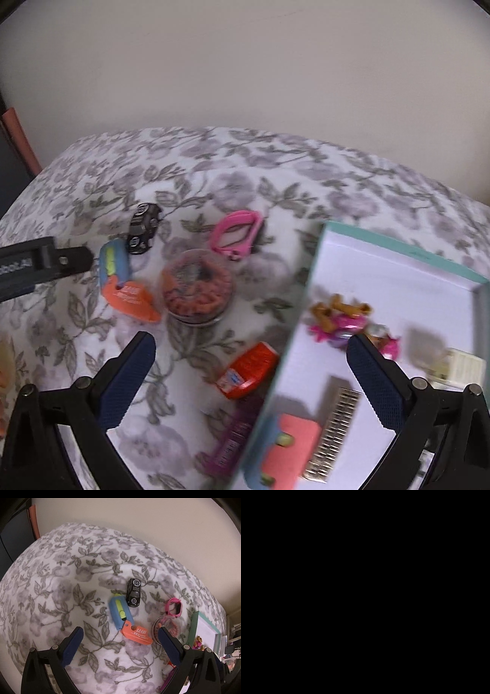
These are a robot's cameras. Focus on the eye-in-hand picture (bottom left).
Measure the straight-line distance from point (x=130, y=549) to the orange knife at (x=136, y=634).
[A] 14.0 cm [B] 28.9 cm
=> B
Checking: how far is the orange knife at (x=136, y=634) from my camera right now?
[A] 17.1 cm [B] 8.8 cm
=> A
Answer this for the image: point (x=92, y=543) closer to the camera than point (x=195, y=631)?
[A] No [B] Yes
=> A
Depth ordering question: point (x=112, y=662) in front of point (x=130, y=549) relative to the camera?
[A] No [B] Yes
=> B
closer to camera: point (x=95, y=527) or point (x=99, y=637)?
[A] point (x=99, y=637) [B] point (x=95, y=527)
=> A
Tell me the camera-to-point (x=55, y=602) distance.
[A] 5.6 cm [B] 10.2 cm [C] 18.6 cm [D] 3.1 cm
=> C
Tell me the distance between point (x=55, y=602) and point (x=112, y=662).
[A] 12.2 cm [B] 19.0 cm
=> B
